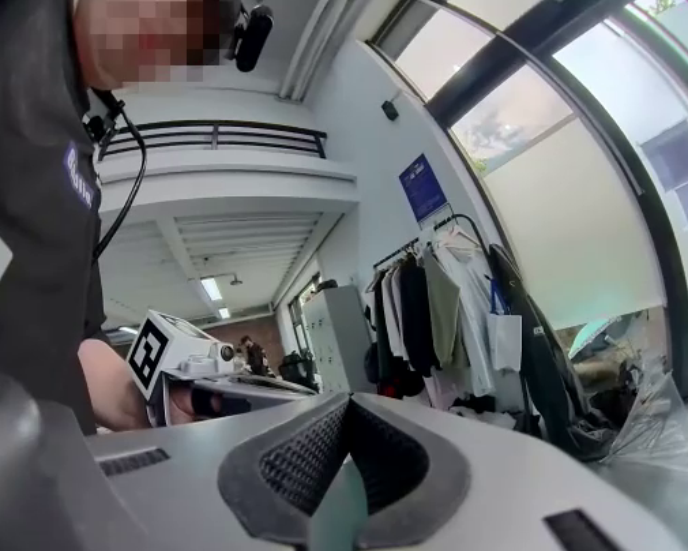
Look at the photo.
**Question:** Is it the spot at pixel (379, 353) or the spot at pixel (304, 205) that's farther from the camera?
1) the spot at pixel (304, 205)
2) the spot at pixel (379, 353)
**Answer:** 1) the spot at pixel (304, 205)

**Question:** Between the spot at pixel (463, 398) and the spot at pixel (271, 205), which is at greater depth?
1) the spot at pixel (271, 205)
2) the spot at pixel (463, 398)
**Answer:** 1) the spot at pixel (271, 205)

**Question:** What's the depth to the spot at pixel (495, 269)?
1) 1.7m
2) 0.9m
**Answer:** 2) 0.9m

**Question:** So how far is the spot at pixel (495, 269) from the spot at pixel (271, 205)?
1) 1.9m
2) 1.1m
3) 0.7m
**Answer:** 1) 1.9m

